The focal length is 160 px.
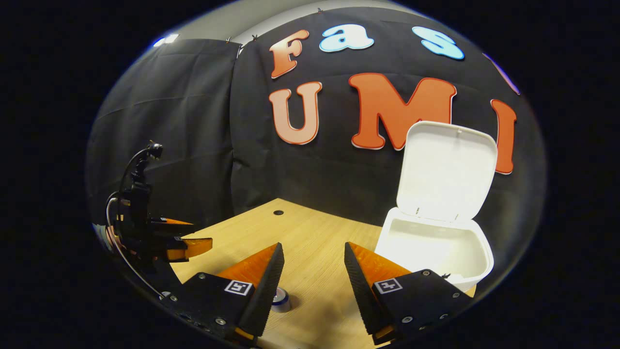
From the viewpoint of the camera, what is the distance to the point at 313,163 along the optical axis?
2.172ft

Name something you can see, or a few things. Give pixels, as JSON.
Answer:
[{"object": "white desktop bin", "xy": [436, 252]}, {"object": "can", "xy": [280, 299]}]

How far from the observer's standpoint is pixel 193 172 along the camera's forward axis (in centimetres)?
74.5

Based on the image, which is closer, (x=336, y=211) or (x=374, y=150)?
(x=374, y=150)

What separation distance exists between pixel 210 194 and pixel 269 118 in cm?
57.3

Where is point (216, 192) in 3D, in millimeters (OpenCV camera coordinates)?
(-525, 16, 814)

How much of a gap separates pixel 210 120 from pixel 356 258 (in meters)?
0.973

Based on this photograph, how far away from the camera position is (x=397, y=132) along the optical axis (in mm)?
413

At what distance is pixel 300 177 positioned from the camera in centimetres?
73.6

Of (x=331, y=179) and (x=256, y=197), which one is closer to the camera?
(x=331, y=179)

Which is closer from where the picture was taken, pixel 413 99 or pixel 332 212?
pixel 413 99

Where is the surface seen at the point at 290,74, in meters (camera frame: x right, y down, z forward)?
(-0.076, -0.561, 0.519)

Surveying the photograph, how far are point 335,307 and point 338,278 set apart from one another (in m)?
0.108

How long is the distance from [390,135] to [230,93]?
0.891 m

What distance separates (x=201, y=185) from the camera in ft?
2.545

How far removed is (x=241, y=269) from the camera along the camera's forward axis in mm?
93

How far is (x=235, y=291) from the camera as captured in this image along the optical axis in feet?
0.200

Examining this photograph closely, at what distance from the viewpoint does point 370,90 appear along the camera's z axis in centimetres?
39.2
